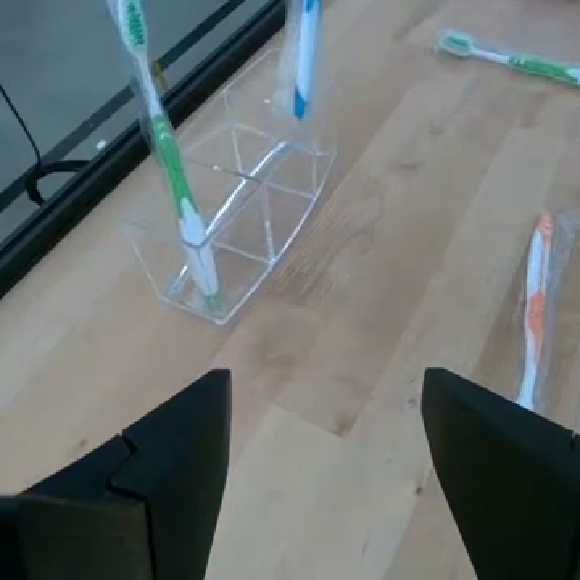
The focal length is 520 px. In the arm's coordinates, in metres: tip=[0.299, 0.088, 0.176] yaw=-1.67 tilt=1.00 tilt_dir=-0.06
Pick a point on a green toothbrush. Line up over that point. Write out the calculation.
Green toothbrush: at (168, 161)
Spot straight below the gripper: (318, 560)
Offset right in the image ≈ -0.080 m
Offset up in the image ≈ 0.201 m
Image right, in the arm's axes = (cos(yaw), sin(yaw)) = (cos(-1.67), sin(-1.67)) = (-0.099, -0.995)
Image up, in the arm's axes = (-sin(yaw), cos(yaw)) = (0.995, -0.099)
Move = offset right · image right + offset up · image up = -0.080 · (-0.099, -0.995) + 0.201 · (0.995, -0.099) = (0.208, 0.060) m
New position = tip + move = (0.299, 0.088) + (0.208, 0.060) = (0.507, 0.148) m
Distance to move = √(0.208² + 0.060²) = 0.216 m
Lined up before moving (within 0.02 m)? 0.216 ≥ 0.02, so no
